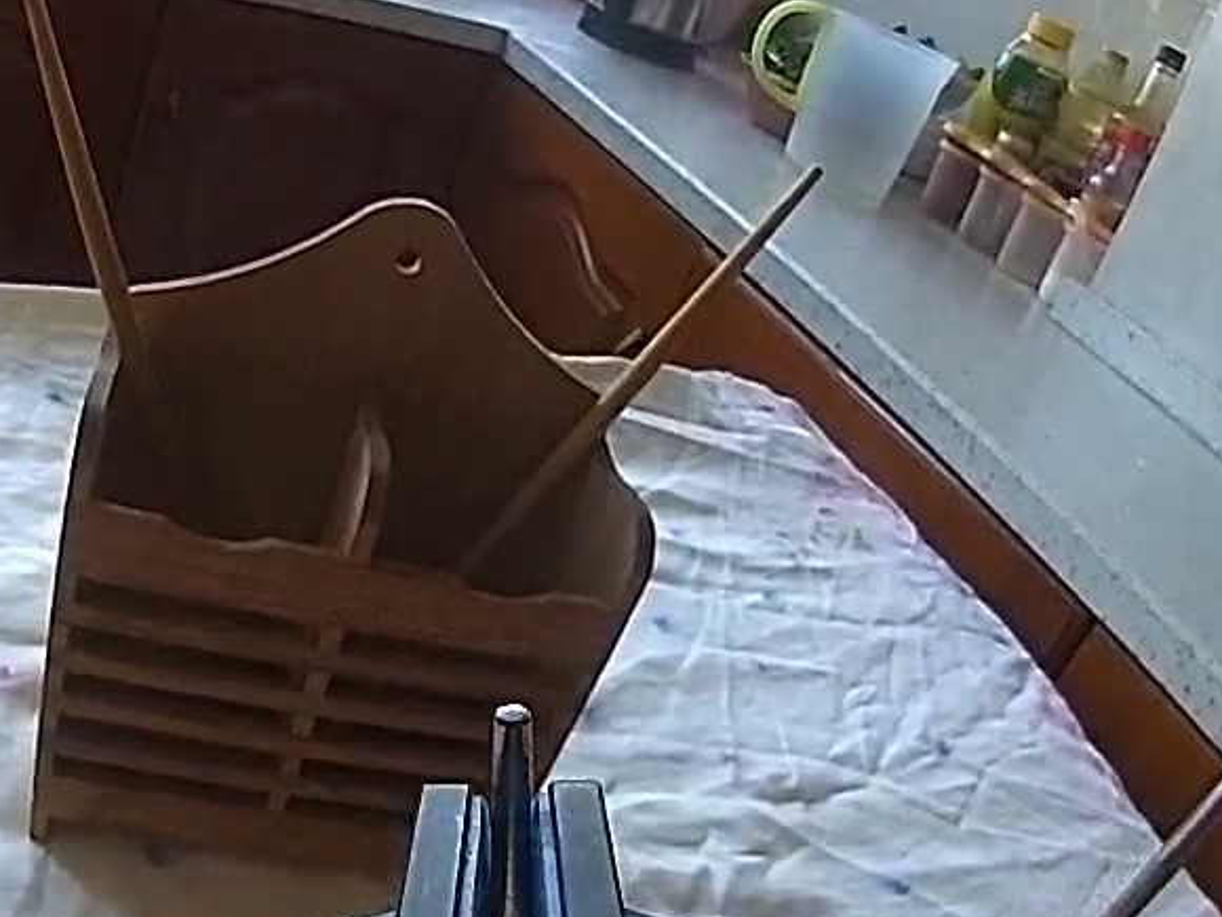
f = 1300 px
Query: If the camera wanted to lean toward the slatted wooden utensil holder at (258, 681), which way would it lean, right or left?
Result: left
Query: If the camera pans right, does the slatted wooden utensil holder at (258, 681) leave the frame later or earlier than whatever is at the centre right now?
Result: earlier
